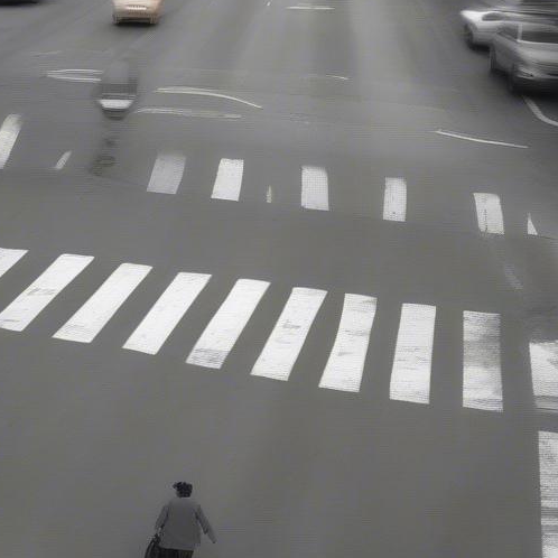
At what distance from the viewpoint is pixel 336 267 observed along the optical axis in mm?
18593

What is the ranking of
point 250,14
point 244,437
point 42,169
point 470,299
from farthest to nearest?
point 250,14, point 42,169, point 470,299, point 244,437

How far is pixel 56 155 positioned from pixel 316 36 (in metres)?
17.2

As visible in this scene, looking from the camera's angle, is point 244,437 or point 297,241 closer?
point 244,437

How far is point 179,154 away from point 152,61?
10590 millimetres

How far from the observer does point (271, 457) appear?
506 inches

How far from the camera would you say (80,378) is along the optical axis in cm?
1440

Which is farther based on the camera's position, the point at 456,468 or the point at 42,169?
the point at 42,169

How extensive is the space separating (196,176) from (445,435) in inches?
412

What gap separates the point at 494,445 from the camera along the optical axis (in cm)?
1334

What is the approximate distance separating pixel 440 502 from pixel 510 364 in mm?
3772

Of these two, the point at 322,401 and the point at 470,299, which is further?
the point at 470,299

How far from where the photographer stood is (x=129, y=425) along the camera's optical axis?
525 inches

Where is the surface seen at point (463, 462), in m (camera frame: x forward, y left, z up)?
(12.97, -2.00, -2.00)

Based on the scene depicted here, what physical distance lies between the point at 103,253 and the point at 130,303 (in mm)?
2083

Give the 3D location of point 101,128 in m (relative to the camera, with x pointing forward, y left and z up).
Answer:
(25.79, 3.87, 3.27)

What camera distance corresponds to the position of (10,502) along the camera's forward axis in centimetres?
1170

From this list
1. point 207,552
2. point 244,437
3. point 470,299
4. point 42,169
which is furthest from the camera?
point 42,169

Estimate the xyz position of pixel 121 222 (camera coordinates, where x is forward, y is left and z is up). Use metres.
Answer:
(20.00, 2.67, 0.96)

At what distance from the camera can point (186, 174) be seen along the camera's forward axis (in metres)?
22.8

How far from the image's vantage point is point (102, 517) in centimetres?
1155

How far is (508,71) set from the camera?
3216 cm

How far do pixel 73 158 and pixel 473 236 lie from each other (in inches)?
324
